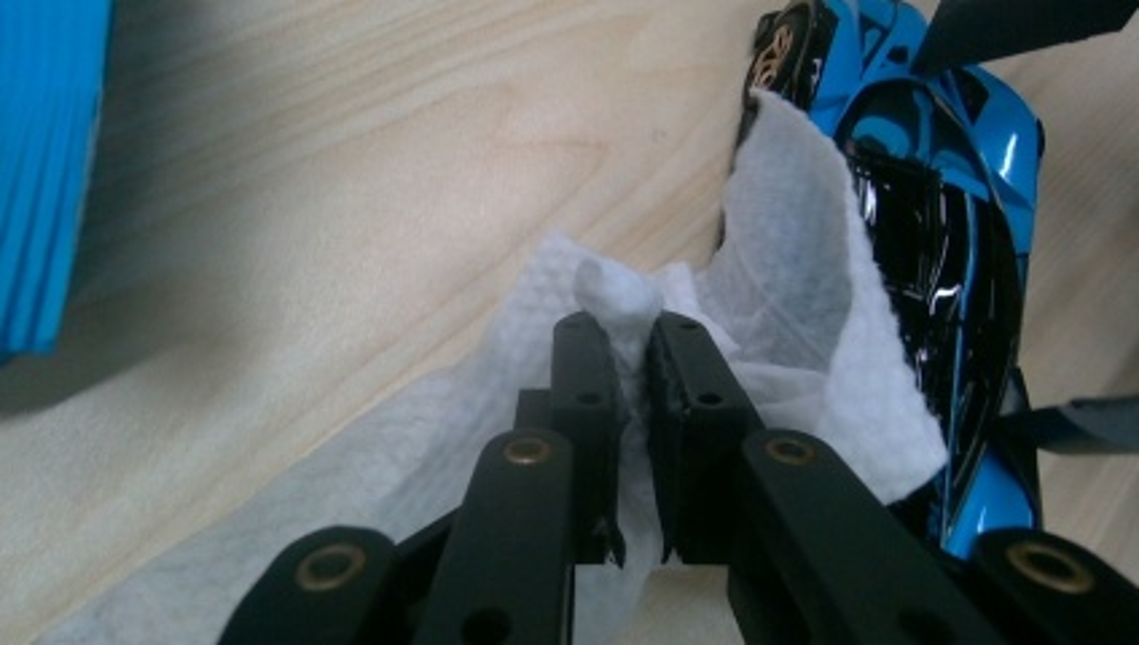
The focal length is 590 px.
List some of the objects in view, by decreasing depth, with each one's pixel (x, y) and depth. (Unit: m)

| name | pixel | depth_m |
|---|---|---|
| blue plastic object | [877, 41] | 0.130 |
| blue toy car | [944, 157] | 0.124 |
| blue plastic object | [997, 498] | 0.105 |
| blue plastic object | [52, 52] | 0.069 |

